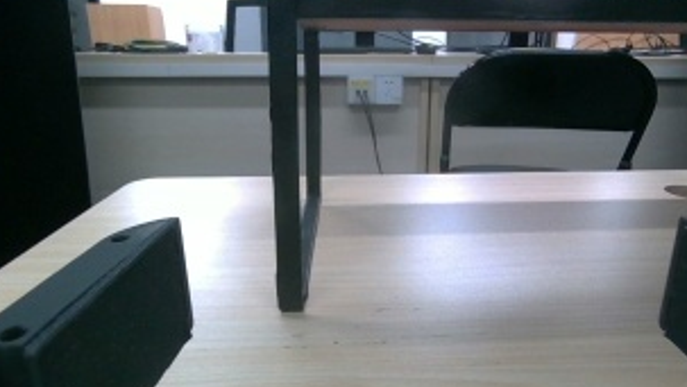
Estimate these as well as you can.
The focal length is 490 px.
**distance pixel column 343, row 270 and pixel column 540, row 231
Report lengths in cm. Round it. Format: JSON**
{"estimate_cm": 16}

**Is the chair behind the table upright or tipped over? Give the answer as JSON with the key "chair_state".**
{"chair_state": "upright"}

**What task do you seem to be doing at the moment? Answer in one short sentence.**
No clear task can be made out, but the open gripper is facing a black frame standing on a table.

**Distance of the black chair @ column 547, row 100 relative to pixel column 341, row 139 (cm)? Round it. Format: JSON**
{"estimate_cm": 68}

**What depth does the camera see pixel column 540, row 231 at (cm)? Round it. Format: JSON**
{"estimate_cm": 37}

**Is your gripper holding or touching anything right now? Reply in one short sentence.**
No, nothing is between the gripper's fingers.

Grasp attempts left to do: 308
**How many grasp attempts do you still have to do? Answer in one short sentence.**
I have 308 grasp attempts left to do.

